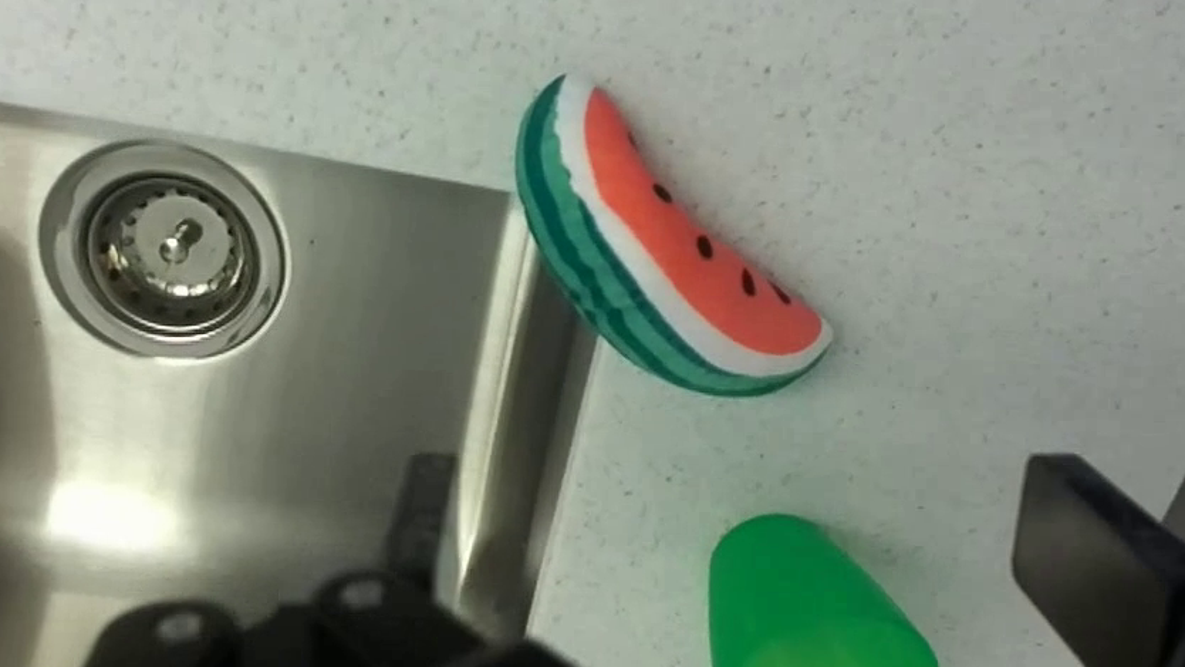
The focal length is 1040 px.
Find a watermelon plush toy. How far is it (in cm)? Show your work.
Position in the image: (708, 326)
Opposite edges: (521, 131), (773, 389)
Size in pixels = √((773 - 521)² + (389 - 131)²) = 361 px
Physical size ≈ 12.0 cm
Depth = focal length · physical size / size in pixels = 1040 · 12.0 / 361 = 34.6 cm
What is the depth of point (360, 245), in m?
0.530
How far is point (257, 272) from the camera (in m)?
0.542
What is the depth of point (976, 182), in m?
0.369
